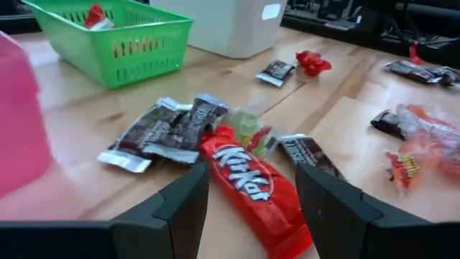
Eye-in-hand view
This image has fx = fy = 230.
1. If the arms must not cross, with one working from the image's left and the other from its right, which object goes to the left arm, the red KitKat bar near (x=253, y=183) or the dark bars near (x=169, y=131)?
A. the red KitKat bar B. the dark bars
B
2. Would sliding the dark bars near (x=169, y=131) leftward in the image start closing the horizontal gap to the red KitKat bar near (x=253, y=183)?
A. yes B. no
B
